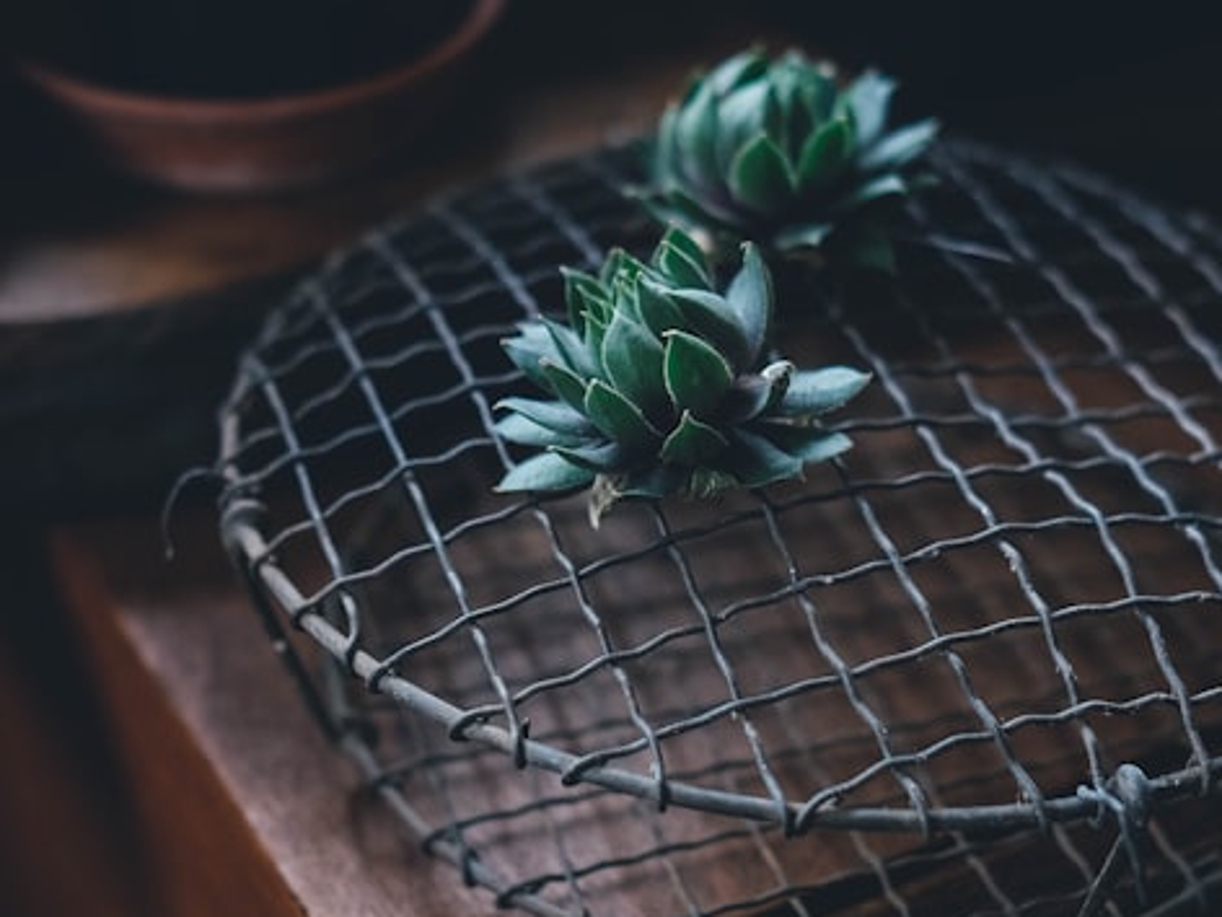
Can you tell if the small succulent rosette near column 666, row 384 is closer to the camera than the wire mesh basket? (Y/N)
Y.
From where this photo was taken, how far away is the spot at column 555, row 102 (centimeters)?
73.2
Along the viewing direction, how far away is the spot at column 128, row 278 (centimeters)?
66.7
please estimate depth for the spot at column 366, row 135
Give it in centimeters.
69.0
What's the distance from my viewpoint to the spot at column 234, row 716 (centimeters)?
62.9
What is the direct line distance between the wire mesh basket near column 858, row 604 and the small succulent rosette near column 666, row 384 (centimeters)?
14.7
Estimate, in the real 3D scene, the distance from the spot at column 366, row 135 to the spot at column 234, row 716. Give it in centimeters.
13.5
